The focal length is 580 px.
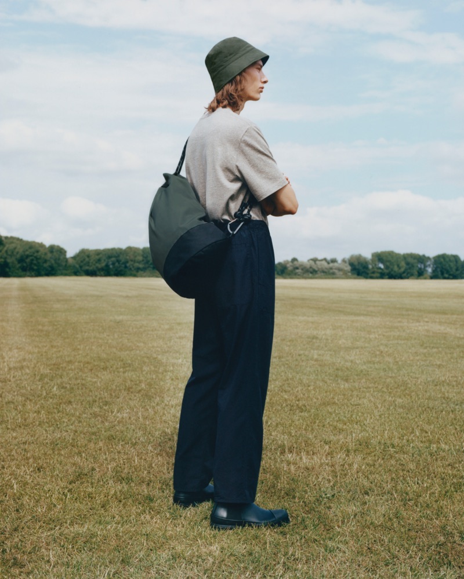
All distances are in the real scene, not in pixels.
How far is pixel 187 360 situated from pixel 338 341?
395cm

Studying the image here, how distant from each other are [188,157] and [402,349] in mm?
8222

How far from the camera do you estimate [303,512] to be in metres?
3.15

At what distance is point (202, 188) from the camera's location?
3092mm

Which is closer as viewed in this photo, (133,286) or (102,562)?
(102,562)

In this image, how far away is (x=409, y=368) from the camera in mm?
8344

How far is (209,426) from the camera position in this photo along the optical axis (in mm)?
3221

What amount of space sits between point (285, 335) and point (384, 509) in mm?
9256

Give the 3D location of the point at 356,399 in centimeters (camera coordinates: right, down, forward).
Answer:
(132, 116, 616)

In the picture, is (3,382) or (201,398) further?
(3,382)

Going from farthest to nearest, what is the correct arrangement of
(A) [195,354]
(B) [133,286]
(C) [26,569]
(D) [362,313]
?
(B) [133,286] > (D) [362,313] > (A) [195,354] > (C) [26,569]

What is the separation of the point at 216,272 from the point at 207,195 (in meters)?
0.40

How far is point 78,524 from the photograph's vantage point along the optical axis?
2.96 meters

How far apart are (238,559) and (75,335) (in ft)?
32.8

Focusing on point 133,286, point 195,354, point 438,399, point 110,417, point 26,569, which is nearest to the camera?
point 26,569

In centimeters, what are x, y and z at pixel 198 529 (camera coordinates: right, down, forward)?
(-17, 120, 291)

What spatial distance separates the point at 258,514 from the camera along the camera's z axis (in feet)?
9.75

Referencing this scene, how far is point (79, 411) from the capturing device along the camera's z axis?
5.43m

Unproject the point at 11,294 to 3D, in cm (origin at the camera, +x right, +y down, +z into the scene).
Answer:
(-1243, 26, 3294)

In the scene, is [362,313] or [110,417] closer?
[110,417]

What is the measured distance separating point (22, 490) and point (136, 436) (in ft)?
4.20

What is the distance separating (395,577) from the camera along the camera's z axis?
2.47 m

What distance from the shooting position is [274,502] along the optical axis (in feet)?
10.8
